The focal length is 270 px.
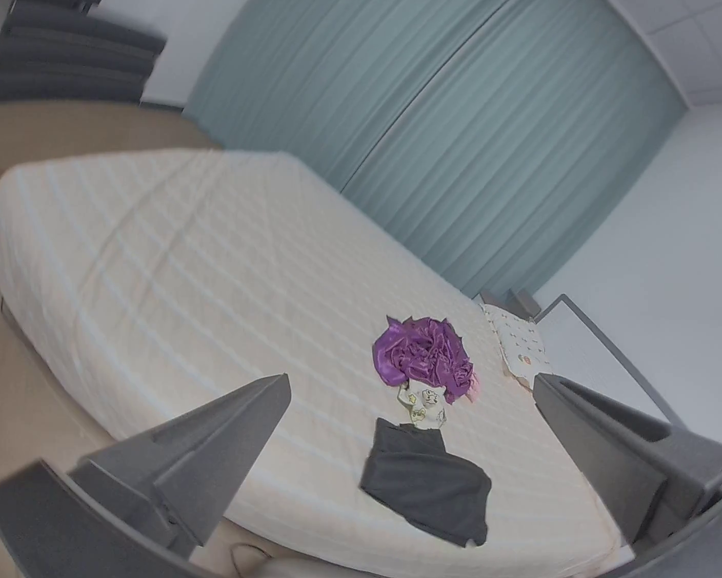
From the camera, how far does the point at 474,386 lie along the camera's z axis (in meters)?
0.80

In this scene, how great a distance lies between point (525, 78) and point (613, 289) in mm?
1515

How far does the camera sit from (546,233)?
5.426ft

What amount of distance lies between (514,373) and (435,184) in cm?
129.9

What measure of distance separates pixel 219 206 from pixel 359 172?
1.25 metres

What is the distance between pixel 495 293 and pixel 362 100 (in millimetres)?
1768

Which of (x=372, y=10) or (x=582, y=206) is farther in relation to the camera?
(x=582, y=206)

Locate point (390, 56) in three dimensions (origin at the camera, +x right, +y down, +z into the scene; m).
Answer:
(0.137, -1.532, 1.360)

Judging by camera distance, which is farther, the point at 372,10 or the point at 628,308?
the point at 372,10

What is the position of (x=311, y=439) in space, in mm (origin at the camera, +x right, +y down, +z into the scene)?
(-92, 263, 448)

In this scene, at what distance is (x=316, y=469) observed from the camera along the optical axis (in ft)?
1.34

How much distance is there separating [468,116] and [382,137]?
0.61m

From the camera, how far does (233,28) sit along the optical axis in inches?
55.91

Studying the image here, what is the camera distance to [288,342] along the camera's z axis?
0.58 m

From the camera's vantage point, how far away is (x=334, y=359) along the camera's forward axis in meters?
0.63

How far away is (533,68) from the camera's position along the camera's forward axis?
1.16 metres

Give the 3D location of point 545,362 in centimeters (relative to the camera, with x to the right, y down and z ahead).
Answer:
(99.3, 44.0, 124.6)

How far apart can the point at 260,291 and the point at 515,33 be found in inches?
83.76

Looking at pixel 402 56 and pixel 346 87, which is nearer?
pixel 402 56

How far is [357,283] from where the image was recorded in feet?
3.09

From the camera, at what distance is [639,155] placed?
1168mm
